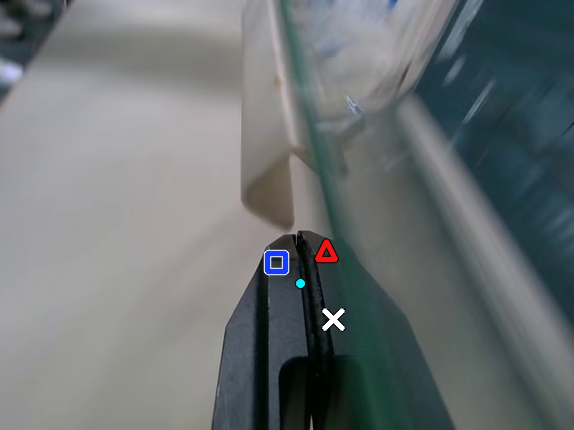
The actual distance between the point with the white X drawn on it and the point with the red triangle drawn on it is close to 0.7 inches.
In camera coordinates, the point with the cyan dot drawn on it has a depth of 2.7 inches.
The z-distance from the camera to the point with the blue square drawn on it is 2.9 inches.
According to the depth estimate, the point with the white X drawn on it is 2.5 inches from the camera.
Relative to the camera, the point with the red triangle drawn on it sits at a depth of 3.1 inches.
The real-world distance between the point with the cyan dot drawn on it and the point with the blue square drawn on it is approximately 0.3 inches.
